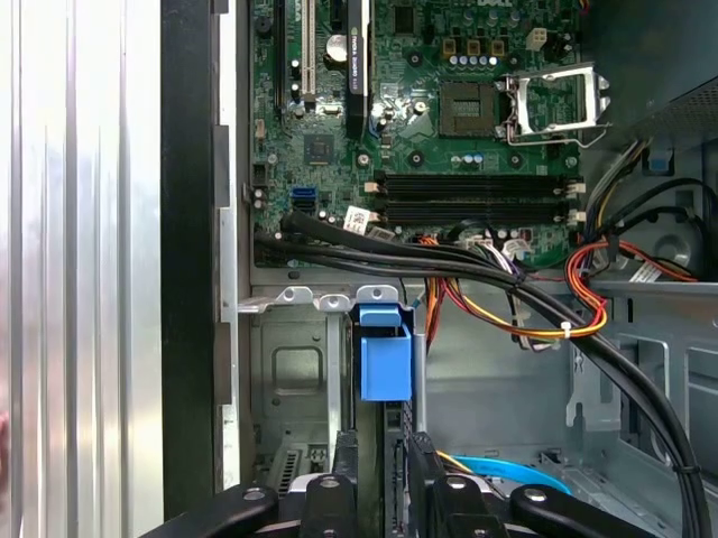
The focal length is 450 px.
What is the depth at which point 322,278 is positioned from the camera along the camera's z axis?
0.329 meters

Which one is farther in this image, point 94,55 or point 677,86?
point 94,55

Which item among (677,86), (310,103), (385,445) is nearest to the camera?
(385,445)

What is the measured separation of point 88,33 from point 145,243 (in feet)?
0.547

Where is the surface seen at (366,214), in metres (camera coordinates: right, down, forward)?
(0.004, -0.034, 0.255)

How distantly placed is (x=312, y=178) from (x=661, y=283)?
0.228 metres

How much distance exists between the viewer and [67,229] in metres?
0.330

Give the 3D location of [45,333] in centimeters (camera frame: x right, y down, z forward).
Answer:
(-23.5, 4.5, 32.9)

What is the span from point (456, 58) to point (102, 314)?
0.325 m

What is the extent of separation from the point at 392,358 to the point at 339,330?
2.5 cm

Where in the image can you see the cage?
[287,370]

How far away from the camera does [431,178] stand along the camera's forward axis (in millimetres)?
324

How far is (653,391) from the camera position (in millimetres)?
226

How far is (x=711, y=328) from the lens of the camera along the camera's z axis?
21.7 centimetres

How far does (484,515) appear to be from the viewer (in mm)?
93

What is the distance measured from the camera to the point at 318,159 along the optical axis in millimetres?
322

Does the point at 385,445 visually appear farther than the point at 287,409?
No

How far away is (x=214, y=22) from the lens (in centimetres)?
16.9
